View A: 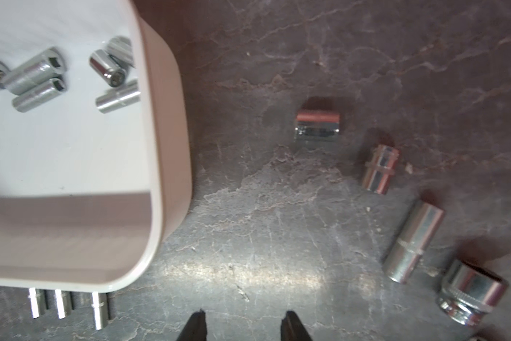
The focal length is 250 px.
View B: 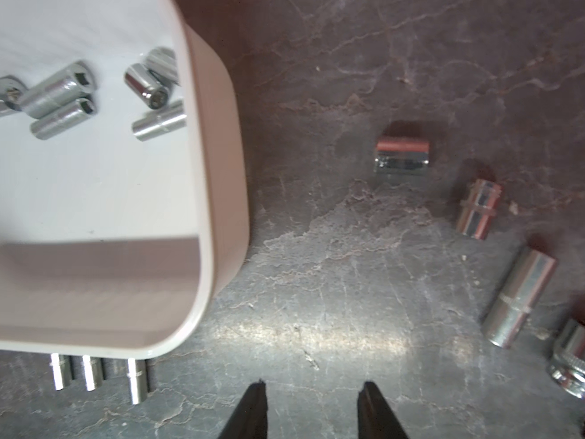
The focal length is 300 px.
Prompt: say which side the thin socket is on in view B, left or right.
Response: left

